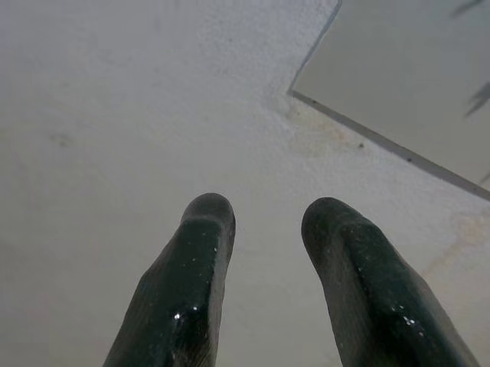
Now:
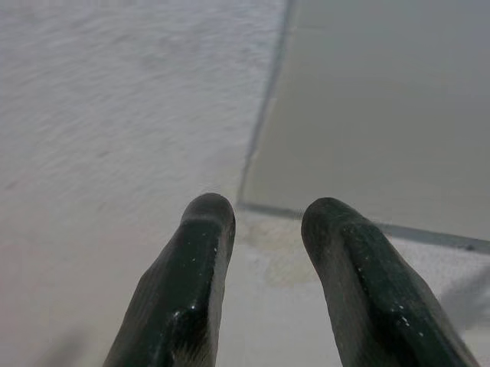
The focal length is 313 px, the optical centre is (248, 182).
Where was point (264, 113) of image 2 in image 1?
[319, 40]
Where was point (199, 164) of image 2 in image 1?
[277, 59]
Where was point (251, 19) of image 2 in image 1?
out of view
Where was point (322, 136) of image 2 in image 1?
[344, 61]
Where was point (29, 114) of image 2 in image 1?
out of view
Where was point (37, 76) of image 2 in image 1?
out of view
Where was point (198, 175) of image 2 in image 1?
[275, 66]
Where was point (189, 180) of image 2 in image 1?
[269, 67]
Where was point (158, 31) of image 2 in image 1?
out of view
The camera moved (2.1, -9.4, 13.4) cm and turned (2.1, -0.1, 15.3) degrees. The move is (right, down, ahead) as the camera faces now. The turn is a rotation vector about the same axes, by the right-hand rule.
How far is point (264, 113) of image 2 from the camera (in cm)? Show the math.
Match in image 1: (319, 40)
Lens distortion: small
With the camera's turn undone = (319, 40) rotated by (-2.1, 0.1, -15.3) degrees = (281, 40)
Shift in y = 40 - 113 = -73 px
Pixels from centre = 40 - 182 = -142 px
Depth = (focal length * move down - pixels from centre * move ahead) / shift = (313 * (-9.4) - (-142) * 13.4) / (-73) = (-2942.2 - (-1902.8)) / (-73) = -1039.4 / (-73) = 14.2 cm
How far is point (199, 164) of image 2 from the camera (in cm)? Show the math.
Match in image 1: (277, 59)
Lens distortion: small
With the camera's turn undone = (277, 59) rotated by (-2.1, 0.1, -15.3) degrees = (246, 69)
Shift in y = 69 - 164 = -95 px
Pixels from centre = 69 - 182 = -113 px
Depth = (focal length * move down - pixels from centre * move ahead) / shift = (313 * (-9.4) - (-113) * 13.4) / (-95) = (-2942.2 - (-1514.2)) / (-95) = -1428 / (-95) = 15.0 cm
